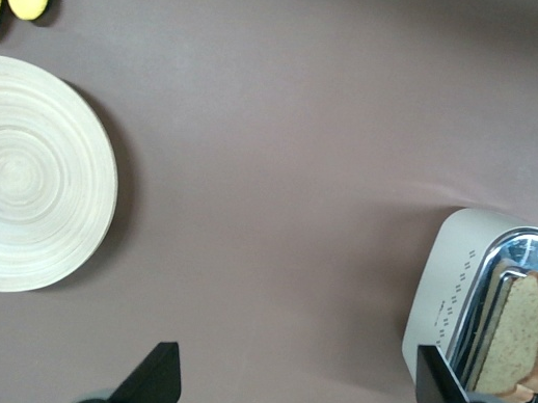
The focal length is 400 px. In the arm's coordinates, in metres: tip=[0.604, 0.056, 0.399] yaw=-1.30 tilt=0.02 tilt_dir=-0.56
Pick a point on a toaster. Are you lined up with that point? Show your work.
Toaster: pixel (484, 249)
Spot straight below the gripper: (314, 220)
Offset right in the image ≈ 0.175 m
Offset up in the image ≈ -0.009 m
Image right, in the arm's axes = (cos(yaw), sin(yaw)) = (cos(-1.30), sin(-1.30)) = (0.267, -0.964)
Image up, in the arm's axes = (-sin(yaw), cos(yaw)) = (0.964, 0.267)
Move = offset right × image right + offset up × image up = 0.175 × (0.267, -0.964) + (-0.009) × (0.964, 0.267) = (0.038, -0.171) m
New position = tip + move = (0.604, 0.056) + (0.038, -0.171) = (0.642, -0.115) m
Length of the move = √(0.038² + (-0.171)²) = 0.175 m
Lined up (within 0.02 m)? 0.175 ≥ 0.02, so no
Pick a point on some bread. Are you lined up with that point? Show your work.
Bread: pixel (520, 361)
Spot straight below the gripper: (314, 220)
Offset right in the image ≈ 0.179 m
Offset up in the image ≈ -0.092 m
Image right, in the arm's axes = (cos(yaw), sin(yaw)) = (cos(-1.30), sin(-1.30)) = (0.267, -0.964)
Image up, in the arm's axes = (-sin(yaw), cos(yaw)) = (0.964, 0.267)
Move = offset right × image right + offset up × image up = 0.179 × (0.267, -0.964) + (-0.092) × (0.964, 0.267) = (-0.041, -0.197) m
New position = tip + move = (0.604, 0.056) + (-0.041, -0.197) = (0.563, -0.141) m
Length of the move = √((-0.041)² + (-0.197)²) = 0.201 m
Lined up (within 0.02 m)? 0.201 ≥ 0.02, so no
